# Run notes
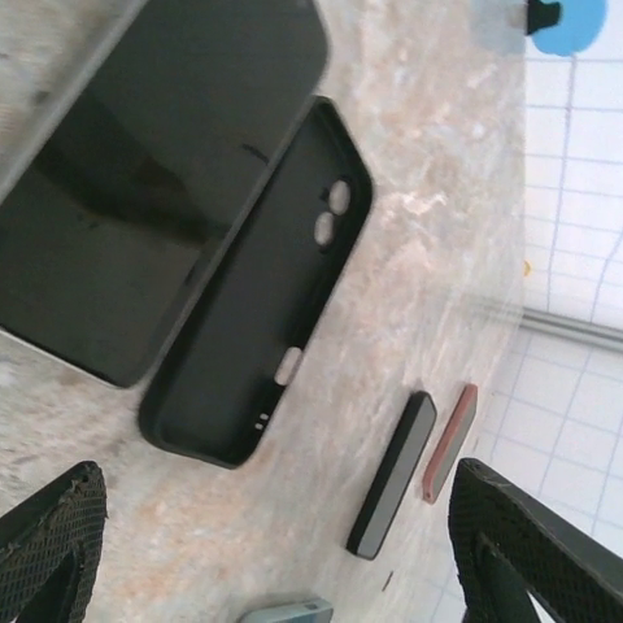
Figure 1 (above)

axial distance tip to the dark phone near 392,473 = 10 in
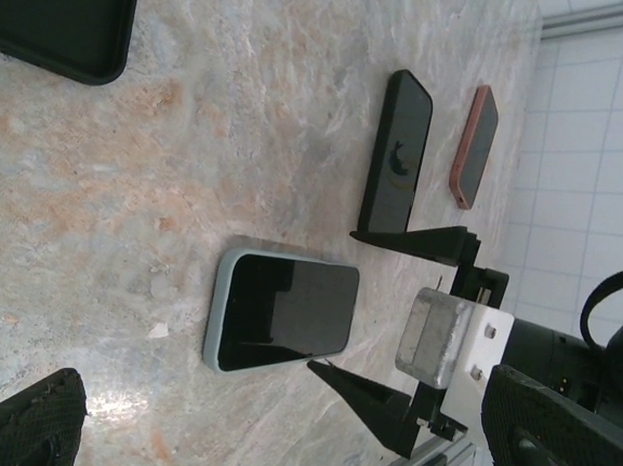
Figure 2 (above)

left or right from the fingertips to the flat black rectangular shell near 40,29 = left
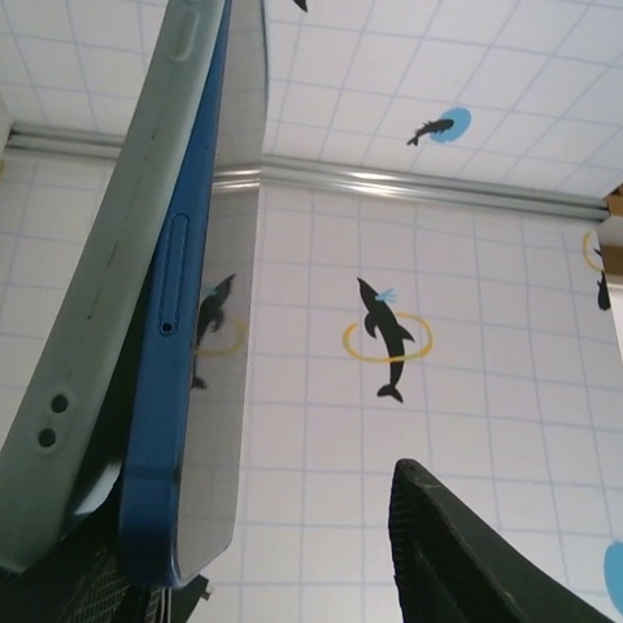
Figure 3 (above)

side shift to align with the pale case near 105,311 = 1 in left
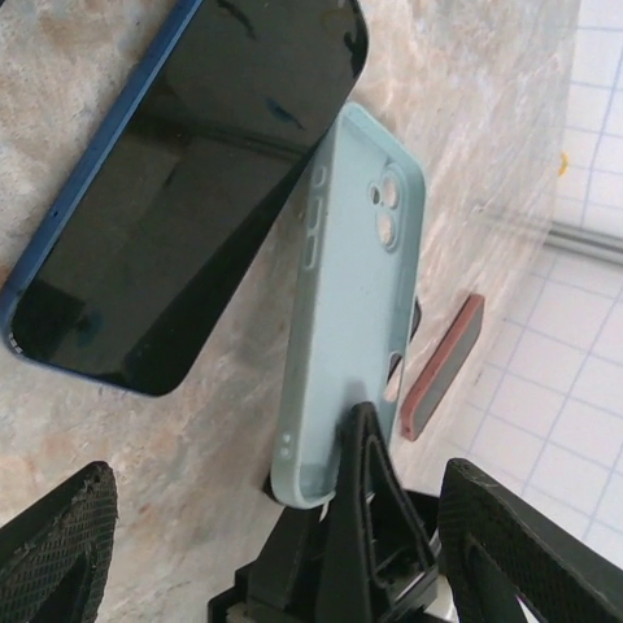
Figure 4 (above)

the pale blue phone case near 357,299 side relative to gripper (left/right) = right
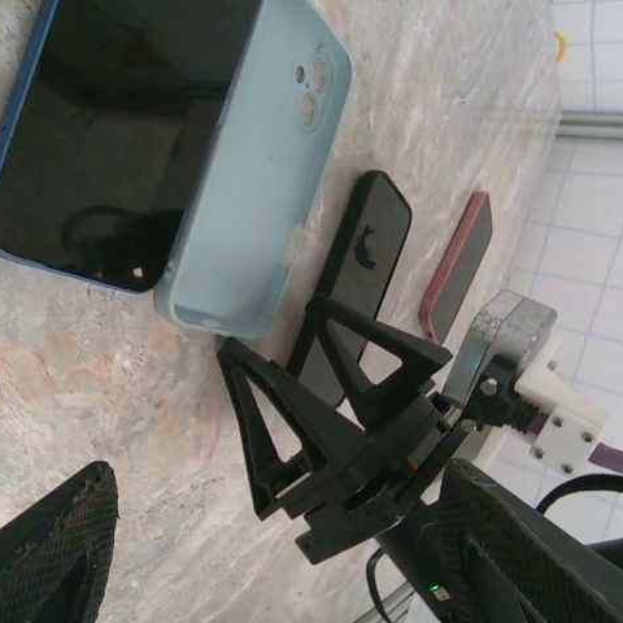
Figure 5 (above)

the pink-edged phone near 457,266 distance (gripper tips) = 17 in
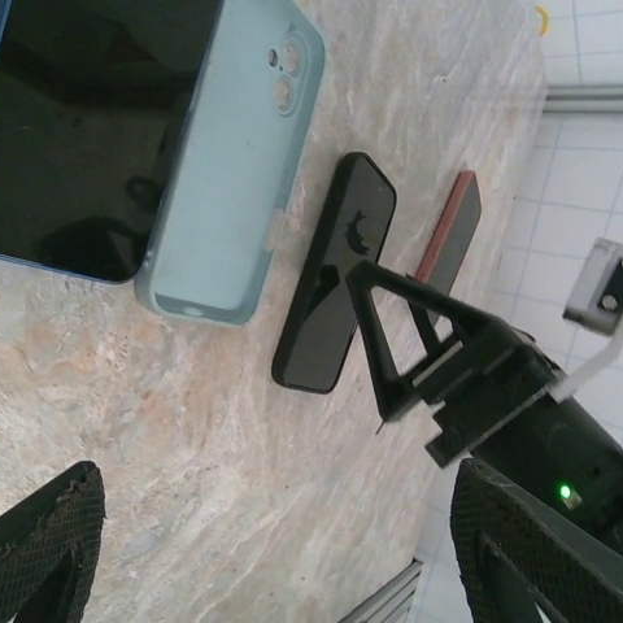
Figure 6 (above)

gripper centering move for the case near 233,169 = 1 in left / 1 in up
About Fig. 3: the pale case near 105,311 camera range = 3 in
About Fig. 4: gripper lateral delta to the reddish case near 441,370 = 6 in right
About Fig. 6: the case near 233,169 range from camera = 9 in
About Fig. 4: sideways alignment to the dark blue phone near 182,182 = 1 in left
